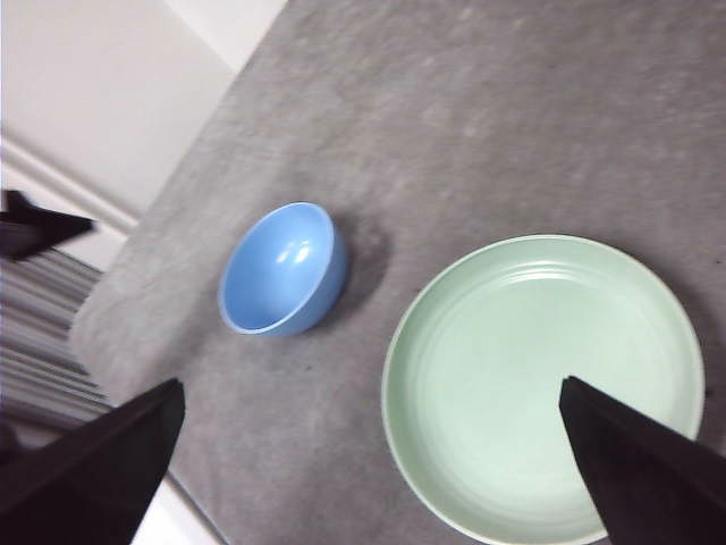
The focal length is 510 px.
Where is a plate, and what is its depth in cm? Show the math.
Location: (542, 384)
Edges: (427, 506), (646, 268)
Size in the image = sqrt((646 - 427)^2 + (506 - 268)^2) = 323 px
True size: about 19.5 cm
Depth = focal length * true size / size in the image = 510 * 19.5 / 323 = 30.8 cm
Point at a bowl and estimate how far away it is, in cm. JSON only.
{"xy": [281, 270], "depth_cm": 52.7}
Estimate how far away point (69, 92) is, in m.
1.236
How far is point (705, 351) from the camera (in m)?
0.294
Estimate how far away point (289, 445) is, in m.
0.427
